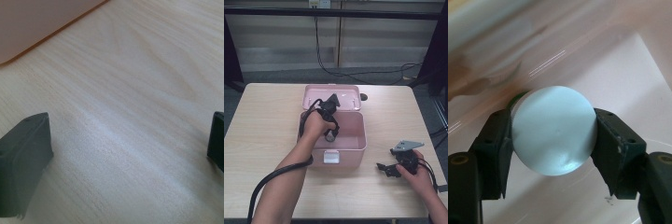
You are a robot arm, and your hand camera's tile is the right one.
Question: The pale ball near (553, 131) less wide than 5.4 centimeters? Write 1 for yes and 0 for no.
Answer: 1

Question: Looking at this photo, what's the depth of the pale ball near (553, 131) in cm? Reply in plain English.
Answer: About 8.6 centimeters.

